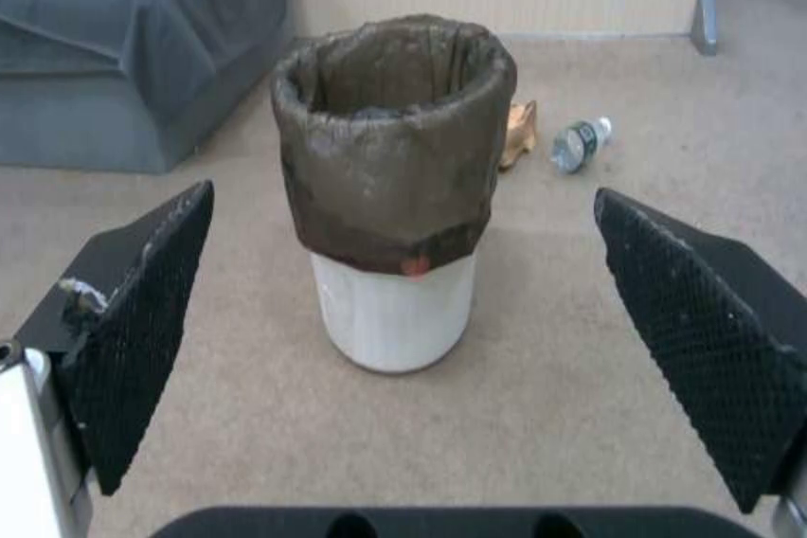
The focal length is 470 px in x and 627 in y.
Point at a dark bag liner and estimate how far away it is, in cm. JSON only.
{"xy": [385, 138], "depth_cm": 39.9}
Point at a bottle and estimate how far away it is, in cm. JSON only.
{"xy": [581, 138], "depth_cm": 81.0}
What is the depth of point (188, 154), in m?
1.019
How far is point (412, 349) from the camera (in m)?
0.524
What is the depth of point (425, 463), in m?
0.457
